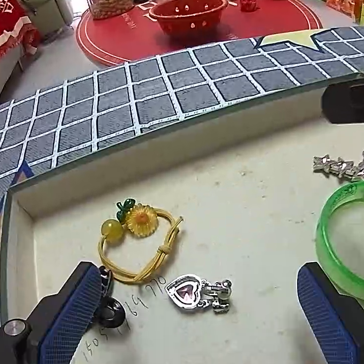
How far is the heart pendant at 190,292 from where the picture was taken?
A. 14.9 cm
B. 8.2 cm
A. 14.9 cm
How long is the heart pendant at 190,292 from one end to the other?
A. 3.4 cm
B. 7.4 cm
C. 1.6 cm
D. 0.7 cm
A. 3.4 cm
